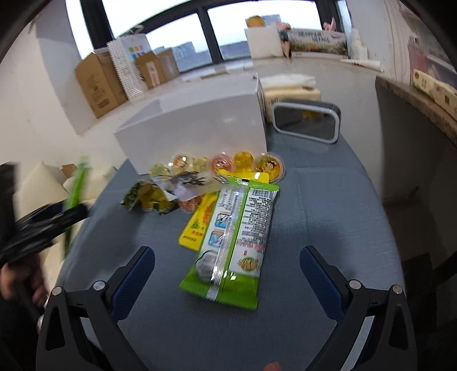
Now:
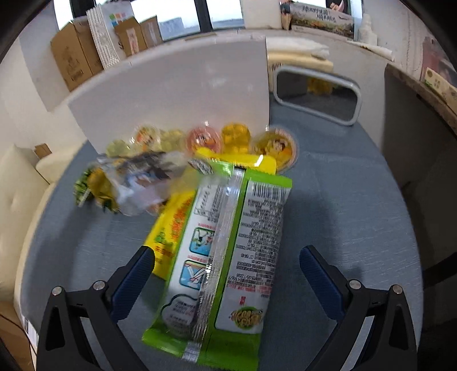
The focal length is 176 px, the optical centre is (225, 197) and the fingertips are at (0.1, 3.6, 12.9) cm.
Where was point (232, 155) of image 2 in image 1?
[241, 173]
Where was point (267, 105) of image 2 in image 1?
[264, 137]
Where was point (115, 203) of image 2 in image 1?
[162, 205]
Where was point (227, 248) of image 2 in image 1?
[236, 223]
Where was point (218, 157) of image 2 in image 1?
[232, 175]
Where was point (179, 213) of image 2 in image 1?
[208, 209]
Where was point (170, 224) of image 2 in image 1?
[202, 216]
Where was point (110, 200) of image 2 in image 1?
[158, 203]
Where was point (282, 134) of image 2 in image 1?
[272, 157]
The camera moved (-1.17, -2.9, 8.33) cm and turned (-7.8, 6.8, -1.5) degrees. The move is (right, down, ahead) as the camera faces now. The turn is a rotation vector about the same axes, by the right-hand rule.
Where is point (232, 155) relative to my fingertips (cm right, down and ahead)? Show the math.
Match in image 1: (241, 173)
Lens distortion: small
With the camera's turn undone = (241, 173) rotated by (7.8, -6.8, 1.5) degrees = (221, 148)
Disparity in x = 221 - 232 = -11 px
Pixels from centre = 221 - 225 = -4 px
Depth = (focal length × move right - pixels from centre × move ahead) / disparity = (176 × (-1.17) - (-4) × 8.33) / (-11) = (-205.92 - (-33.32)) / (-11) = -172.6 / (-11) = 15.7 cm
Right of the camera = (x - centre x) × depth / focal length = (232 - 225) × 15.7 / 176 = 0.6 cm
Down from the camera = (y - centre y) × depth / focal length = (155 - 197) × 15.7 / 176 = -3.7 cm
From the fingertips = (right, down, depth) - fingertips = (0.6, -3.7, 15.7) - (0.1, 3.6, 12.9) = (0.5, -7.3, 2.8) cm
Between the fingers? no
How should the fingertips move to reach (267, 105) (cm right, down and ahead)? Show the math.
Match in image 1: (264, 137)
Lens distortion: too large to triangulate
Depth by eye ≈ 16.4 cm
Right of the camera ≈ 4.5 cm
Down from the camera ≈ -9.8 cm
From the fingertips = (right, down, depth) - fingertips = (4.5, -9.8, 16.4) - (0.1, 3.6, 12.9) = (4.4, -13.4, 3.5) cm
Between the fingers? no
